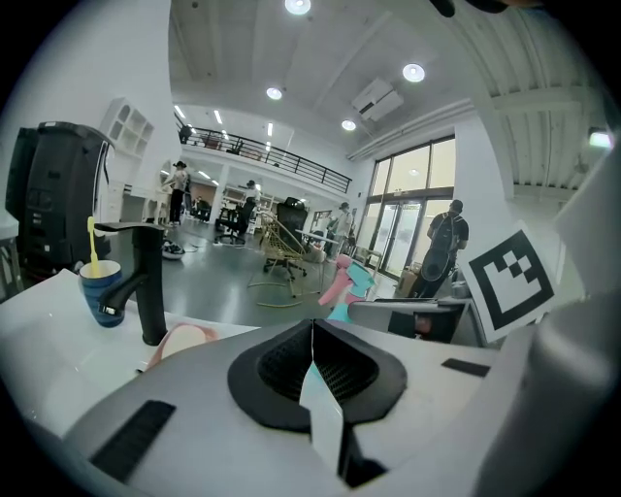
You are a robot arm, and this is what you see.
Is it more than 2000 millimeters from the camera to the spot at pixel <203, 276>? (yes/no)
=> No
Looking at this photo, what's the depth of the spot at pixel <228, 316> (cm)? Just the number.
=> 88.7
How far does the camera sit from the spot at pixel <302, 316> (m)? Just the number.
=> 1.147
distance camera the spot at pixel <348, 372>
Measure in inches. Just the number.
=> 2.6
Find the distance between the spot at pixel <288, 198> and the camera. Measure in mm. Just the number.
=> 2172
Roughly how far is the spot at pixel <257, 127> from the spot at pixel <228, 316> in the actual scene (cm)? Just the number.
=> 686.0
